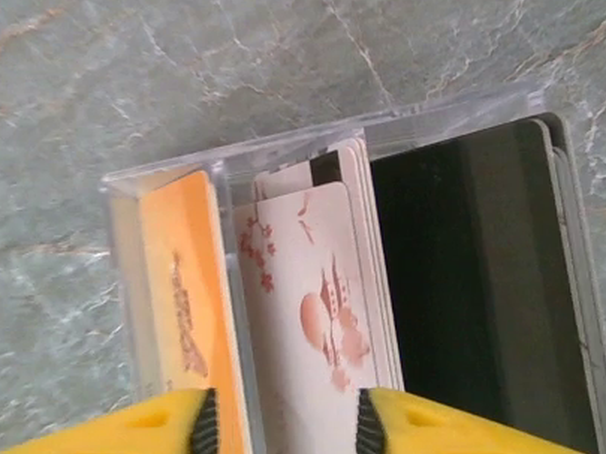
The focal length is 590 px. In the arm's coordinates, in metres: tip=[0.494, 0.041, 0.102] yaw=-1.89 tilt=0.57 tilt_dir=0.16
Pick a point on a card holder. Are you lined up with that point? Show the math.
Card holder: pixel (516, 312)
Where the gripper would land: (329, 368)
Gap right in the picture ≈ 0.036 m
Gap up in the picture ≈ 0.015 m
Picture right, in the arm's axes = (cos(yaw), sin(yaw)) = (cos(-1.89), sin(-1.89)) = (-0.314, -0.949)
Picture up, in the arm's axes = (-sin(yaw), cos(yaw)) = (0.949, -0.314)
Move = gap right × picture right + gap up × picture up = 0.036 × (-0.314, -0.949) + 0.015 × (0.949, -0.314) = (0.003, -0.039) m
Goal = tip + move = (0.494, 0.041) + (0.003, -0.039) = (0.497, 0.002) m
Distance to move = √(0.003² + (-0.039)²) = 0.039 m
Lined up (within 0.02 m)? 0.039 ≥ 0.02, so no
